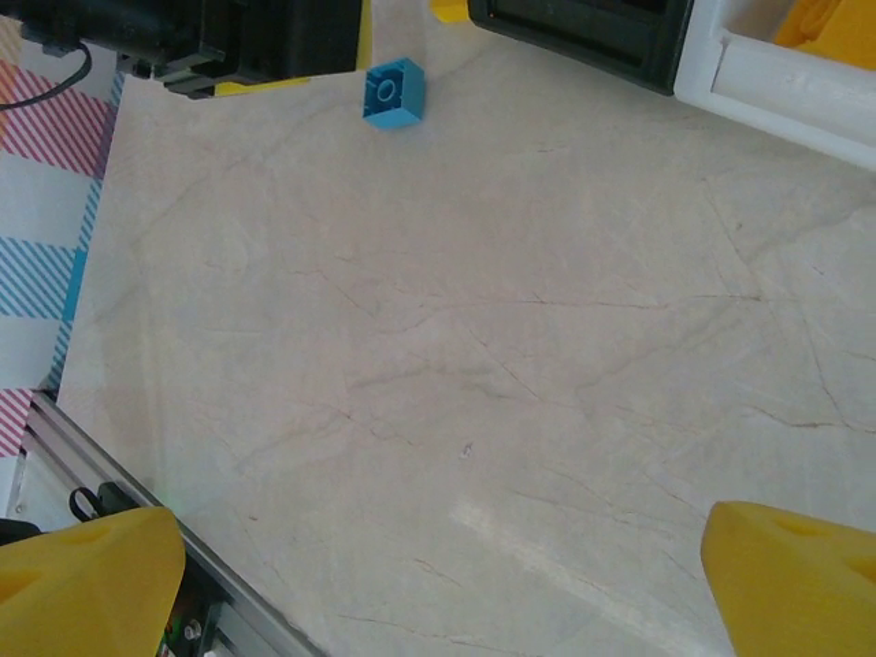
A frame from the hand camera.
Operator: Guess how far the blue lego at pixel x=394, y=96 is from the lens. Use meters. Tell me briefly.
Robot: The distance between the lens and the blue lego at pixel x=394, y=96 is 0.319 meters.
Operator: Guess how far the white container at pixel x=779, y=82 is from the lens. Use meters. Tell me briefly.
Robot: The distance between the lens and the white container at pixel x=779, y=82 is 0.184 meters.
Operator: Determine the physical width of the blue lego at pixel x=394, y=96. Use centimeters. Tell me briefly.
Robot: The width across the blue lego at pixel x=394, y=96 works out to 3.7 centimeters.
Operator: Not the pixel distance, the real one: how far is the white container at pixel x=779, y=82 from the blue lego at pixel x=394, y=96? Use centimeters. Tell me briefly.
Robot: Straight-line distance, the white container at pixel x=779, y=82 to the blue lego at pixel x=394, y=96: 20.3 centimeters.
